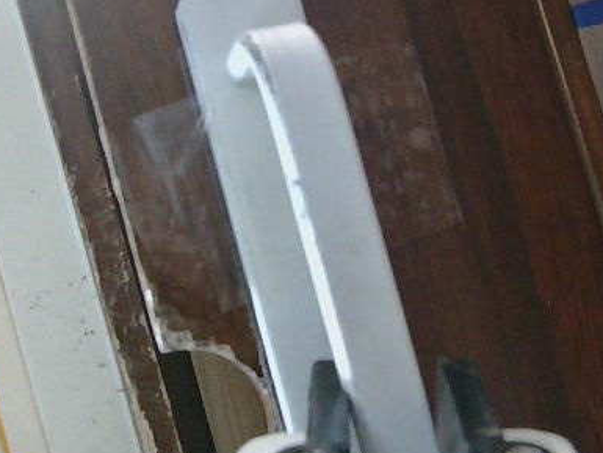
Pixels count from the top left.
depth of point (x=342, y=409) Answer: 0.130m
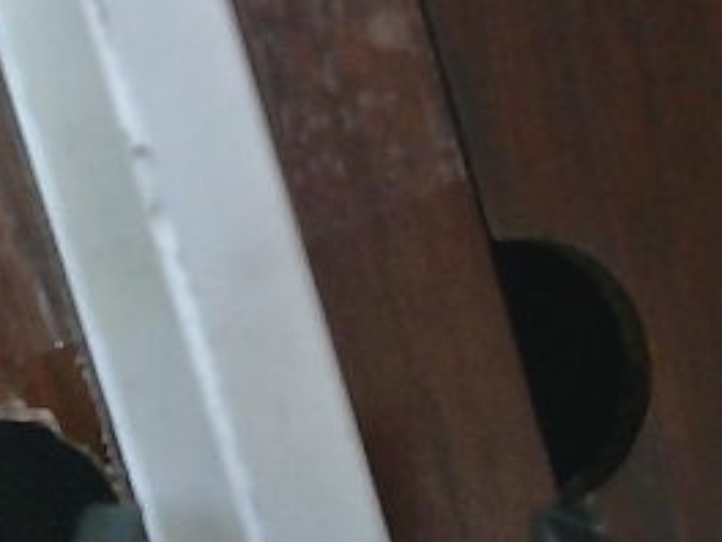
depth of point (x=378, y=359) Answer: 0.177m
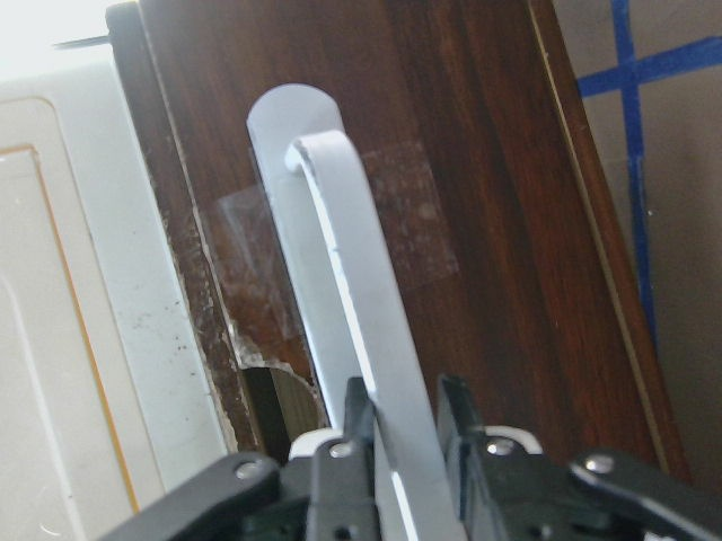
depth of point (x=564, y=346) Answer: 0.251m
